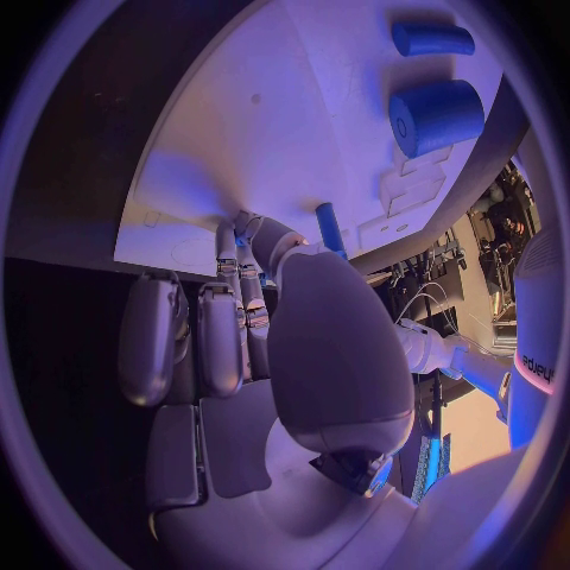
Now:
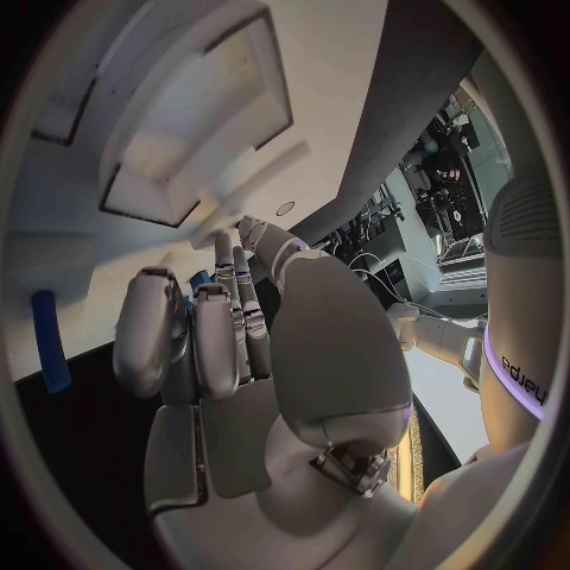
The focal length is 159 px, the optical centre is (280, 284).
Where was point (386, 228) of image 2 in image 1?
[448, 272]
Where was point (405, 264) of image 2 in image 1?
[460, 317]
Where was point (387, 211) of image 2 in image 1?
[450, 255]
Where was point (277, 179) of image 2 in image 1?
[409, 212]
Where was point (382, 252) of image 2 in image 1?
[442, 295]
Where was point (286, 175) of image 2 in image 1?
[413, 211]
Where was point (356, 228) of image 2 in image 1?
[423, 264]
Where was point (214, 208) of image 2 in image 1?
[381, 215]
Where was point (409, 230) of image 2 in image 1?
[469, 280]
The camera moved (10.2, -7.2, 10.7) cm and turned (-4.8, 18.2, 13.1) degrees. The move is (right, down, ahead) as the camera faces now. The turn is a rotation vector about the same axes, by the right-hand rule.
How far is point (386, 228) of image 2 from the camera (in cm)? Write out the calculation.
Same point in image 1: (448, 272)
Lens distortion: too large to triangulate
Depth by eye ≈ 129.4 cm
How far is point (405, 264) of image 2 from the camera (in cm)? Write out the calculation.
Same point in image 1: (460, 317)
Lens distortion: too large to triangulate
Depth by eye ≈ 226.3 cm
